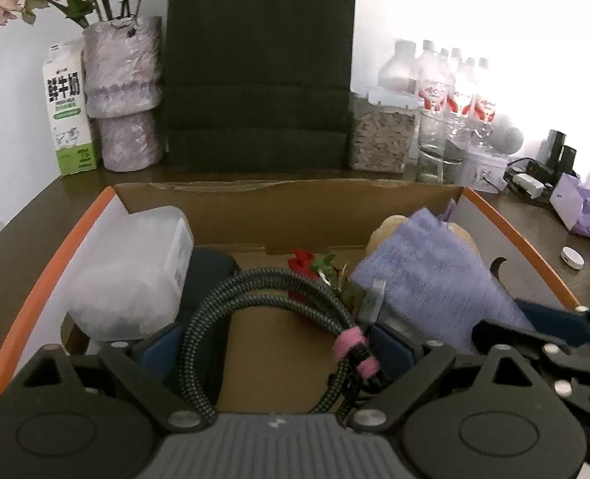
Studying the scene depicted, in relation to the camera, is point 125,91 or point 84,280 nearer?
point 84,280

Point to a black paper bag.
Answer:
(260, 71)

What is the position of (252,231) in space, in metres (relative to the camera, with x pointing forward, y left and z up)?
(0.276, 0.037, 0.007)

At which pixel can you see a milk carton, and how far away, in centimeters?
(69, 109), 38.3 centimeters

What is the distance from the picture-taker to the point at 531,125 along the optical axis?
53.7cm

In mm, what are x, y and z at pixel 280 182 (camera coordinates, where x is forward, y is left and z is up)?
(255, 12, 47)

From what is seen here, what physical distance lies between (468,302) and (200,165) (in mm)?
399

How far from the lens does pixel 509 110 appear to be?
1.700 feet

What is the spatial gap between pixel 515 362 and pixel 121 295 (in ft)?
0.592

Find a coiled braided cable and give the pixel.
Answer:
(264, 300)

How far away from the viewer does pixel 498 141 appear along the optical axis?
1.651ft

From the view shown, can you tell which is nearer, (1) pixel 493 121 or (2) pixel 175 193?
(2) pixel 175 193

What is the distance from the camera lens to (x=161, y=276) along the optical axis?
161mm

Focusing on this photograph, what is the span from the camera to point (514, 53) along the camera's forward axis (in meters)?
0.446

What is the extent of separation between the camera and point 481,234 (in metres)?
0.252

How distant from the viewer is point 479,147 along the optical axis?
47.4 centimetres

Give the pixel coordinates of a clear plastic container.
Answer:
(133,274)

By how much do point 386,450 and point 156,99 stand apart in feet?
1.589

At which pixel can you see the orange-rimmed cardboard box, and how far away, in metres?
[281, 202], 0.265 metres

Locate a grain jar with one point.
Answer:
(383, 135)

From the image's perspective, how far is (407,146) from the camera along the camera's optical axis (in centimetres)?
45.6

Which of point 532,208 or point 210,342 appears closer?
point 210,342

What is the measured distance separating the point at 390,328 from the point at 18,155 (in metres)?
0.790
